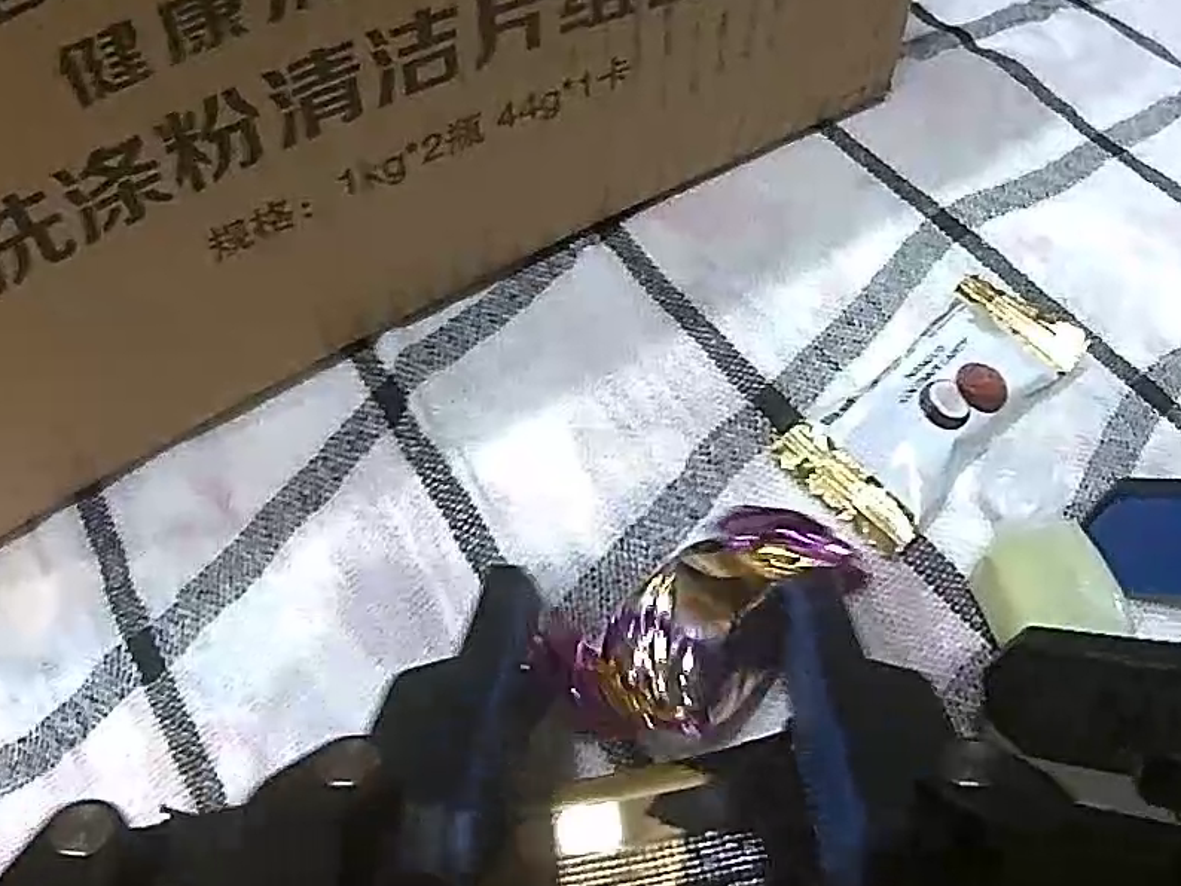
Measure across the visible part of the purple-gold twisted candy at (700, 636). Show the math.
True span: about 4.5 cm
Opposite edges: (573, 713), (852, 545)
Apparent span = sqrt((852 - 573)^2 + (713 - 545)^2) = 326 px
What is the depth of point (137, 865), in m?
0.067
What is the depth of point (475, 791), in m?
0.081
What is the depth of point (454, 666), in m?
0.100
